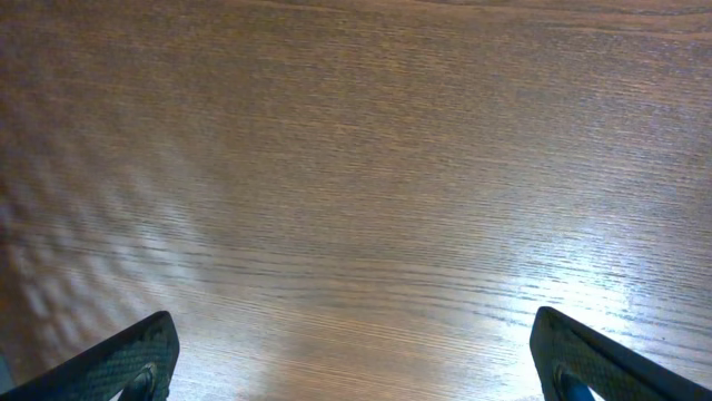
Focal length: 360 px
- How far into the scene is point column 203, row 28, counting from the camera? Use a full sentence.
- By my estimate, point column 203, row 28 is 6.9 in from the camera.
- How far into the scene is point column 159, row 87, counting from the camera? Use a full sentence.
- By my estimate, point column 159, row 87 is 7.5 in from the camera.
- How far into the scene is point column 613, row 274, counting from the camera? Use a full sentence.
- By my estimate, point column 613, row 274 is 7.6 in from the camera.
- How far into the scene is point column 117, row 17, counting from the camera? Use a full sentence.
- By my estimate, point column 117, row 17 is 7.1 in from the camera.
